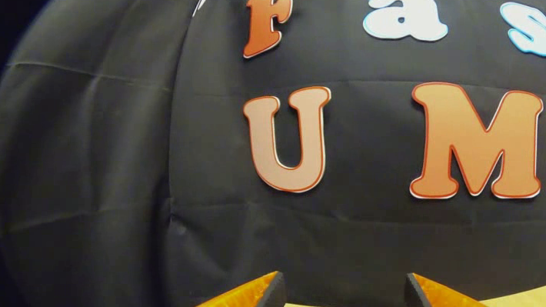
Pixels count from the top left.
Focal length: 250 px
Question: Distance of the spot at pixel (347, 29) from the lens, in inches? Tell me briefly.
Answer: It's roughly 26.2 inches from the lens.

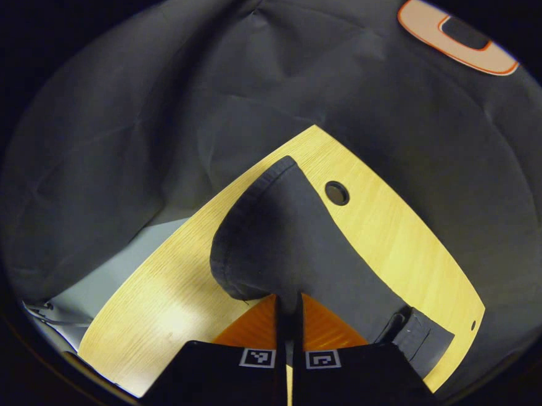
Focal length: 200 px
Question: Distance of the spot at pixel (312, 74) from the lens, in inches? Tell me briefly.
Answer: It's roughly 16.7 inches from the lens.

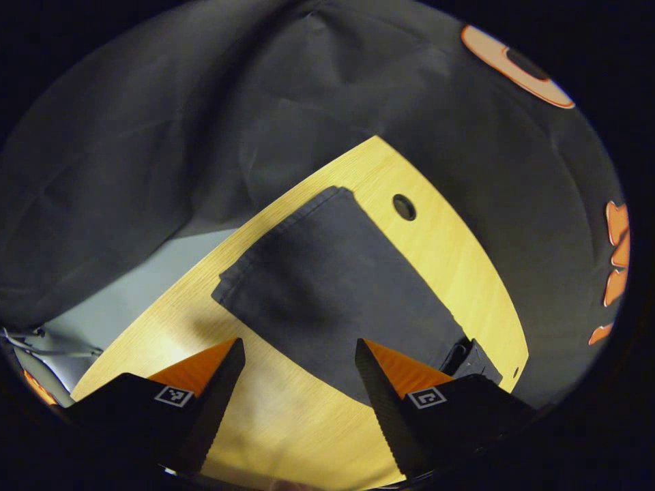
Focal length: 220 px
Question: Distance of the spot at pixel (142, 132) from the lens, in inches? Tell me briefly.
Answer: It's roughly 10.5 inches from the lens.

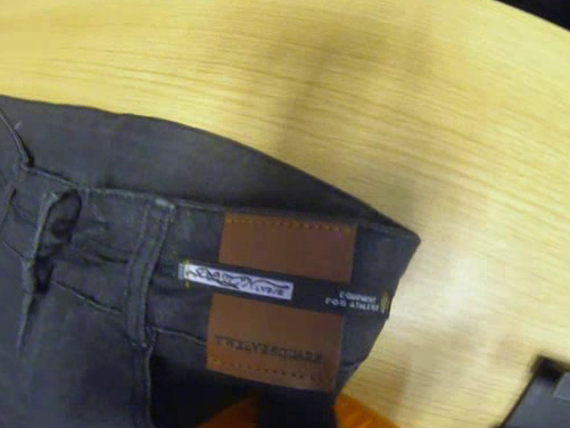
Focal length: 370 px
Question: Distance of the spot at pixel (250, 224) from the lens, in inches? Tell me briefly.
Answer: It's roughly 4.7 inches from the lens.

